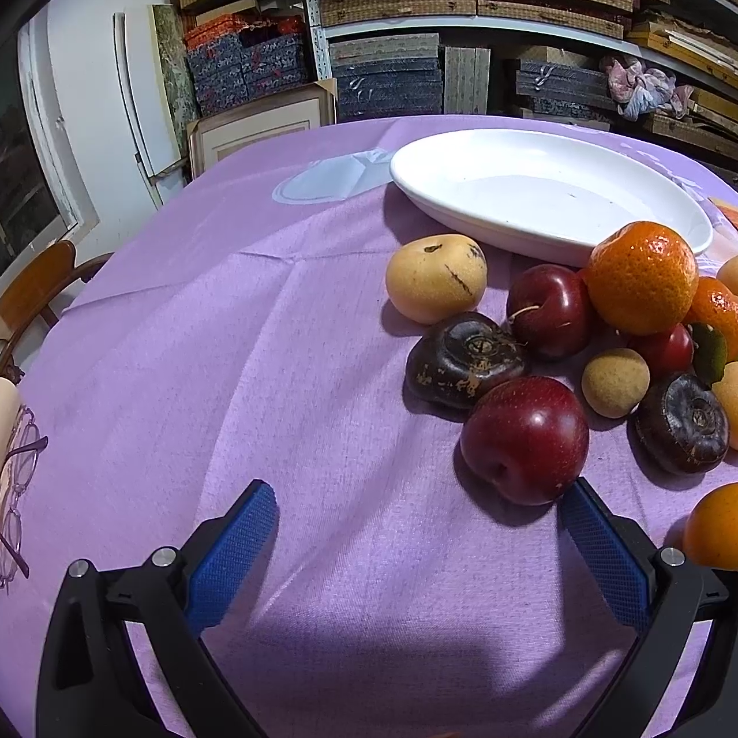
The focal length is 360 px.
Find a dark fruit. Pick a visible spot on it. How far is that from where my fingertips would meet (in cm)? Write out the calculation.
Where the fingertips would meet: pixel (419, 473), depth ≈ 13.1 cm
Dark fruit: pixel (464, 356), depth ≈ 12.9 cm
Forward = object depth - fingertip depth = 12.9 - 13.1 = -0.2 cm
Right of the fingertips ≈ 1.6 cm
Down from the fingertips ≈ -4.4 cm
Straight-line distance = √(forward² + right² + down²) = √((-0.2)² + 1.6² + (-4.4)²) = 4.7 cm
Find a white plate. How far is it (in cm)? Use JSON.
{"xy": [535, 194], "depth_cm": 25.1}
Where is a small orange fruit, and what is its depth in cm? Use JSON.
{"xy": [641, 275], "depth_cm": 10.0}
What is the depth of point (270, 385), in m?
0.152
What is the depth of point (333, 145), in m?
0.414
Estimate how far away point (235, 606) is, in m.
0.093
